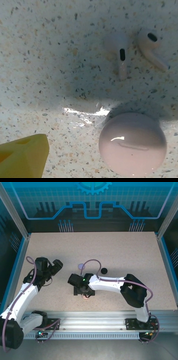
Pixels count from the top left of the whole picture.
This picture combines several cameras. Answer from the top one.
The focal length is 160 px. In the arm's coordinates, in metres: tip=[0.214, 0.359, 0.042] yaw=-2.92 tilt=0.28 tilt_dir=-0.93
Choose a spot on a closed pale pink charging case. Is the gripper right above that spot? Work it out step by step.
Closed pale pink charging case: at (132, 144)
Going straight down, the gripper lands at: (116, 128)
Offset right in the picture ≈ 0.012 m
Offset up in the picture ≈ -0.010 m
Picture right, in the arm's axes = (cos(yaw), sin(yaw)) = (cos(-2.92), sin(-2.92)) = (-0.976, -0.220)
Picture up, in the arm's axes = (-sin(yaw), cos(yaw)) = (0.220, -0.976)
Move = offset right × picture right + offset up × picture up = 0.012 × (-0.976, -0.220) + (-0.010) × (0.220, -0.976) = (-0.014, 0.007) m
Goal = tip + move = (0.214, 0.359) + (-0.014, 0.007) = (0.200, 0.366) m
Length of the move = √((-0.014)² + 0.007²) = 0.016 m
Lined up (within 0.02 m)? 0.016 < 0.02, so yes
